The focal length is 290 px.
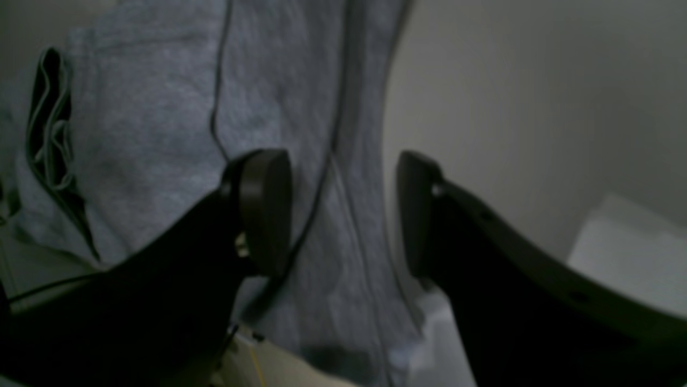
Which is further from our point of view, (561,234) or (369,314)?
(369,314)

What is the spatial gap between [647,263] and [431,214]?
75 mm

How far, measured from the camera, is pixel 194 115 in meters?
0.145

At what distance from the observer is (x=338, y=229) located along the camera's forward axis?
0.438 feet

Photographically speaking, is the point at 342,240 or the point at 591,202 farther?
the point at 342,240

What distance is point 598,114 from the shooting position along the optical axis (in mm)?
90

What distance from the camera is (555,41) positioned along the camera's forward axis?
0.090 meters

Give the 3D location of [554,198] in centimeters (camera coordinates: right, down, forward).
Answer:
(7.3, 0.2, 10.1)

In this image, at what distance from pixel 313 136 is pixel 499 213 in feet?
0.261

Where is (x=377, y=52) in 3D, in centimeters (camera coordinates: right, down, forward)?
(1.3, -5.5, 11.4)

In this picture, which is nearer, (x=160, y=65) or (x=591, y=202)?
(x=591, y=202)

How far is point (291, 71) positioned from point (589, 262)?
5.31 inches

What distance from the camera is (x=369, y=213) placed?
13.1cm

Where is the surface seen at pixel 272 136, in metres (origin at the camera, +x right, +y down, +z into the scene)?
(-0.033, -0.026, 0.136)

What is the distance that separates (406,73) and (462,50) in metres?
0.021

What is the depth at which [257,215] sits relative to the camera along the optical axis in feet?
0.281

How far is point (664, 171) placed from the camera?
8.7 centimetres

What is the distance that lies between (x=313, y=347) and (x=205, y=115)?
0.129 m

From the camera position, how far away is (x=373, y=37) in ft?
0.370

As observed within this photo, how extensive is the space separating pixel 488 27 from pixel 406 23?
0.094ft

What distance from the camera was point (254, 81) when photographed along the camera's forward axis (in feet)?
0.437
